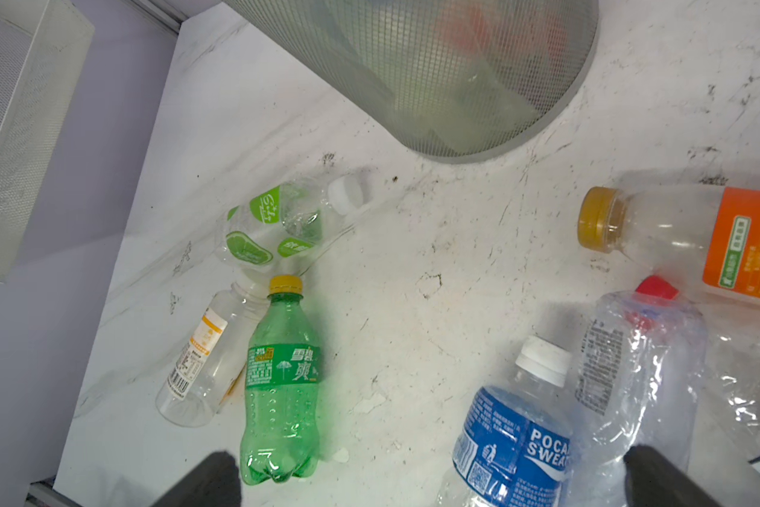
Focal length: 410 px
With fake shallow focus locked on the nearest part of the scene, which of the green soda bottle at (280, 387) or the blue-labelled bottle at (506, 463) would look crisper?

the blue-labelled bottle

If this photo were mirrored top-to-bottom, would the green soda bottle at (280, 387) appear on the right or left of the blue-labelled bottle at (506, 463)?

left

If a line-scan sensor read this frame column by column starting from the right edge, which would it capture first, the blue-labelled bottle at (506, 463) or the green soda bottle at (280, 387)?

the blue-labelled bottle

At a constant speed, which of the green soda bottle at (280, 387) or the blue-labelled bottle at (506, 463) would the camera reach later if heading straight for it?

the green soda bottle

